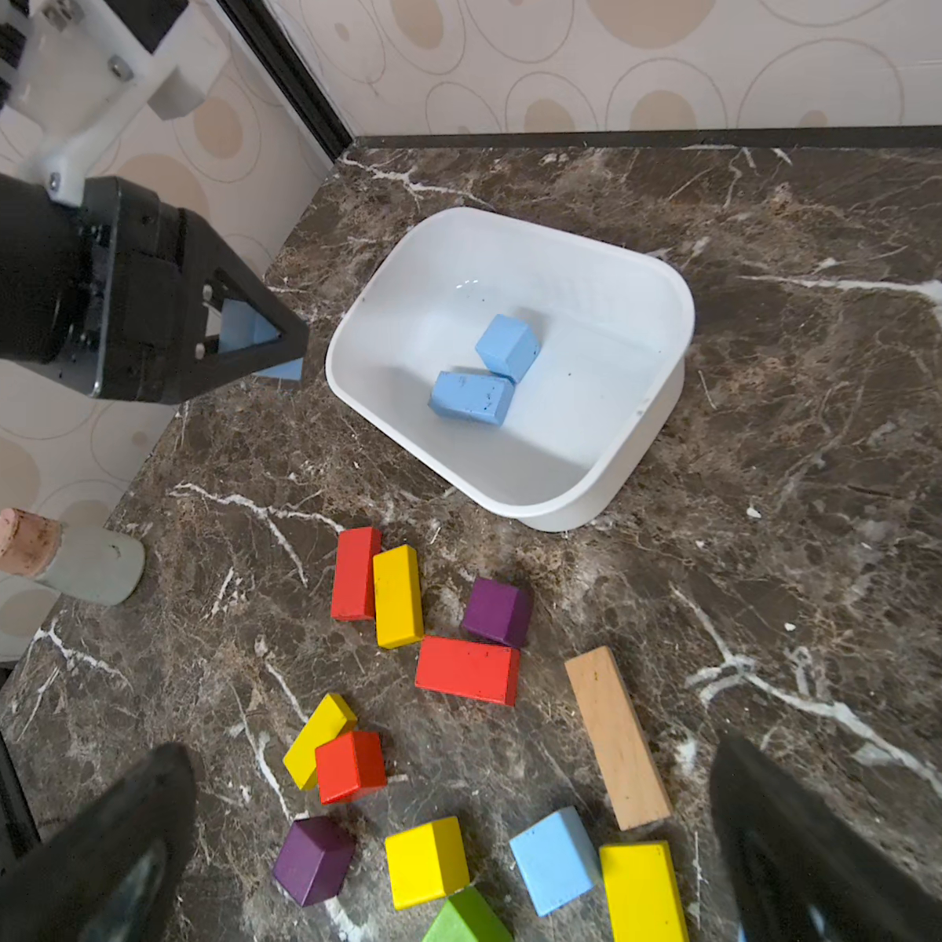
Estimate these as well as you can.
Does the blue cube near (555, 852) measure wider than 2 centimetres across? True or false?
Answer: true
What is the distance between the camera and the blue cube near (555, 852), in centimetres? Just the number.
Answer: 24.2
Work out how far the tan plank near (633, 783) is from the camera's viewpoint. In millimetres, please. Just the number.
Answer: 252
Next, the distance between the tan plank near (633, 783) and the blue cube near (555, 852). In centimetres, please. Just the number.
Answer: 4.7
